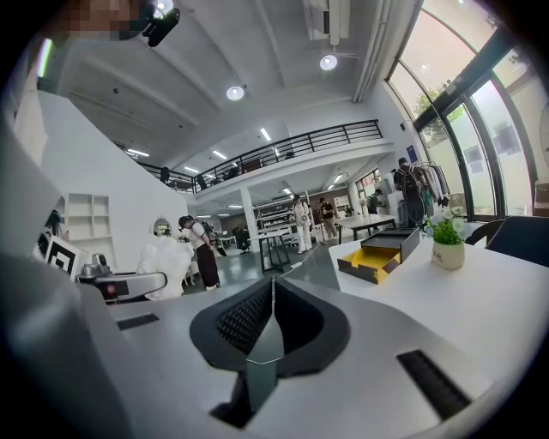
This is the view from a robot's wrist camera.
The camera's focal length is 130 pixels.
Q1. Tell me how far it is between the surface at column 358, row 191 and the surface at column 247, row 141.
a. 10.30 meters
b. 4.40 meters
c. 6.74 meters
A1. c. 6.74 meters

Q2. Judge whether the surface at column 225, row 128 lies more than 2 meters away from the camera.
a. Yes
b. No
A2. a. Yes

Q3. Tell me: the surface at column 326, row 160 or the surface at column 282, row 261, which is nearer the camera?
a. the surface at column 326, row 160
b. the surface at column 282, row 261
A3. b. the surface at column 282, row 261

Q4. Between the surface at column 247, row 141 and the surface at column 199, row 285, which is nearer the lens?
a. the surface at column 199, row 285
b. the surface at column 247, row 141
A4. a. the surface at column 199, row 285

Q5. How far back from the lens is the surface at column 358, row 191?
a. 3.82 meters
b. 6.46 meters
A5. b. 6.46 meters

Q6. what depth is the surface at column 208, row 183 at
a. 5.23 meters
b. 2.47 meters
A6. a. 5.23 meters

